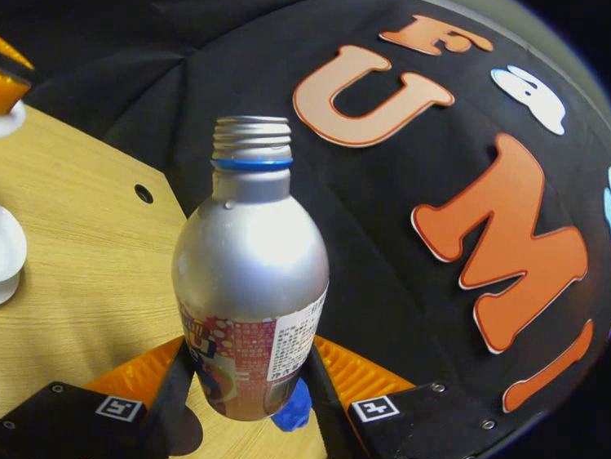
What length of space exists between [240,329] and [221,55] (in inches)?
29.00

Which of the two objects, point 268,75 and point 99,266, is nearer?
point 99,266

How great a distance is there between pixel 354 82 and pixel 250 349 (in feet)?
1.853

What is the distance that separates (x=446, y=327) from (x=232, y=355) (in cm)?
42.2

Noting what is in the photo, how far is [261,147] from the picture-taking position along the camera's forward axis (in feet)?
0.237

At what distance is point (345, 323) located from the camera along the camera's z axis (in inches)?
16.86

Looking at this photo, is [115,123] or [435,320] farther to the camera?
[115,123]

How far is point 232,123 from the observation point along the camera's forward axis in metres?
0.070

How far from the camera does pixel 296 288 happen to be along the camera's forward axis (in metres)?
0.080

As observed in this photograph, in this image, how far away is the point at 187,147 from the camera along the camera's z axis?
552 millimetres

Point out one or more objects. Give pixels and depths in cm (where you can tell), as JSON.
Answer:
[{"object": "coaster", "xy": [188, 432]}, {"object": "bottle", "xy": [250, 261], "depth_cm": 7.3}]

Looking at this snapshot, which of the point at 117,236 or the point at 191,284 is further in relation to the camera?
the point at 117,236

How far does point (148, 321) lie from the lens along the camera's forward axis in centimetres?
26.3

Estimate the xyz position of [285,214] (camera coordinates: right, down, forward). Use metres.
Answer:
(-0.006, -0.005, 0.082)

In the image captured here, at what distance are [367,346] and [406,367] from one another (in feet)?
0.305

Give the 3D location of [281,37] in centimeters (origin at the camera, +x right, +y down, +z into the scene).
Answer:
(-2.5, -57.6, 51.4)

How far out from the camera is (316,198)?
0.465 meters

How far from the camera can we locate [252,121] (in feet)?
0.230
